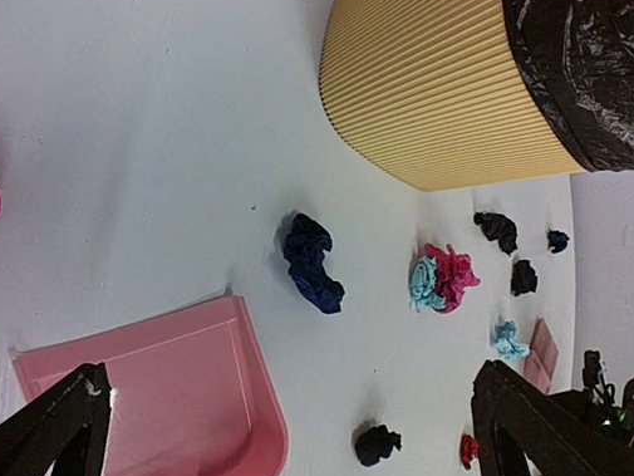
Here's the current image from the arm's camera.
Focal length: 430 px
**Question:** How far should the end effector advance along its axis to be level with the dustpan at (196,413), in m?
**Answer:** roughly 0.087 m

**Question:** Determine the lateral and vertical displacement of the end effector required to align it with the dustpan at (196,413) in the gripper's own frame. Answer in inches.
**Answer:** 2.3 in to the left and 5.8 in down

